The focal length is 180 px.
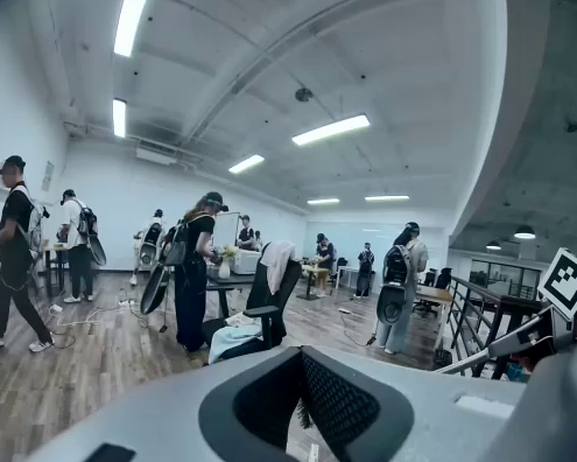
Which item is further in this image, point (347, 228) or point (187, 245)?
point (347, 228)

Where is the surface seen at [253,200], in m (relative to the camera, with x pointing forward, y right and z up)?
(5.815, -1.148, 1.026)

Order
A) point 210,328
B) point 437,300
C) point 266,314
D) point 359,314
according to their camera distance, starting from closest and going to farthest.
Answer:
point 266,314, point 210,328, point 437,300, point 359,314

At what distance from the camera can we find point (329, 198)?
612.3 centimetres

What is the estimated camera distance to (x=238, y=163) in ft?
13.368

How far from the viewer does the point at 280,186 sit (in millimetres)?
6293

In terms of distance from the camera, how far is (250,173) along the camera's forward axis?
554.9 centimetres

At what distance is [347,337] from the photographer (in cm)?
205.5

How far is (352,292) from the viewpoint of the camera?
5066 millimetres

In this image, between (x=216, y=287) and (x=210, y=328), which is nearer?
(x=210, y=328)

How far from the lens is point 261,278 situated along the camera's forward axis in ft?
4.895

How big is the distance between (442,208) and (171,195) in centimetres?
767.5

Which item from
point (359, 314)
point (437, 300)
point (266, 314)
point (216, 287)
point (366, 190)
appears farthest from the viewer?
point (366, 190)

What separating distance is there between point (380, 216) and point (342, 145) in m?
2.757

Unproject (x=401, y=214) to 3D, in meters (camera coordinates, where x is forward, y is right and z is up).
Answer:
(5.056, 3.591, 0.631)

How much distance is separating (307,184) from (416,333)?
5.711 meters

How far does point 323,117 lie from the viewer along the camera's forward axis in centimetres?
327.6

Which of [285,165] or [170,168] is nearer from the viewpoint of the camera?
[170,168]

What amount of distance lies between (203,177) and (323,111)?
358.6 cm

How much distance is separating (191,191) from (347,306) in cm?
496.0

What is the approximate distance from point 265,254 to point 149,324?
1.744m

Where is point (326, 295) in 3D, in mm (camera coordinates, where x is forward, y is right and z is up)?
(4277, 992, -1668)

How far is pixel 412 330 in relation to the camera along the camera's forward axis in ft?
7.423
